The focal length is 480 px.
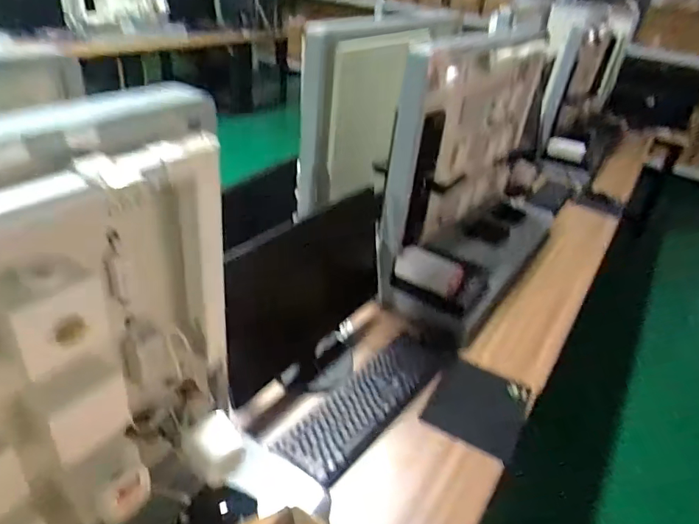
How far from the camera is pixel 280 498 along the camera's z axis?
2.666ft

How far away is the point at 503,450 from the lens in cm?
120.9

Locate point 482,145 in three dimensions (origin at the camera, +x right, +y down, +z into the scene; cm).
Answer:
(41.4, -36.4, 151.1)

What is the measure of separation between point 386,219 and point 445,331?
34.7 centimetres

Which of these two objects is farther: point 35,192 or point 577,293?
point 577,293

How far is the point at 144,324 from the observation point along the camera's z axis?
0.637 meters

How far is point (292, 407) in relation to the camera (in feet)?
3.435

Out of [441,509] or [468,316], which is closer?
[441,509]

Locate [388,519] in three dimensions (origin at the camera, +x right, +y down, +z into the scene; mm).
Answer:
(73, 481, 905)

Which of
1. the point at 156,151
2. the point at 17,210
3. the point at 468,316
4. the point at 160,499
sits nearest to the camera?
the point at 17,210

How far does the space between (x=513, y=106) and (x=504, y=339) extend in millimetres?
976

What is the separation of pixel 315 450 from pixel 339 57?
0.946 metres

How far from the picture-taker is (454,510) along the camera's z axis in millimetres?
915

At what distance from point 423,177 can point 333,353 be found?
1.715ft

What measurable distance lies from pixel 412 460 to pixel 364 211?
60.6 centimetres

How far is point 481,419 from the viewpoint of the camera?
4.060ft

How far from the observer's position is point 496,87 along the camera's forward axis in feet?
4.580

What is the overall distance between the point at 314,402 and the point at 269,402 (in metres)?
0.099

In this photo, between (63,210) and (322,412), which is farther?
(322,412)

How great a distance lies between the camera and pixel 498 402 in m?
1.214

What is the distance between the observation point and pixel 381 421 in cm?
102.7

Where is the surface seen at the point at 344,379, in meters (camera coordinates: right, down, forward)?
(-0.012, 0.271, 1.116)

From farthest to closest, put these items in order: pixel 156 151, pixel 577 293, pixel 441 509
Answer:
1. pixel 577 293
2. pixel 441 509
3. pixel 156 151
